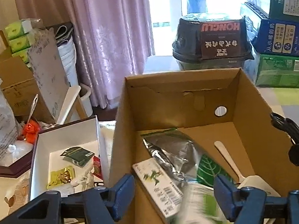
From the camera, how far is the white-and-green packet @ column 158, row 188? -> Maybe 12 in.
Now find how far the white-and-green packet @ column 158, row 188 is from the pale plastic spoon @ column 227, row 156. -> It's about 6 in.
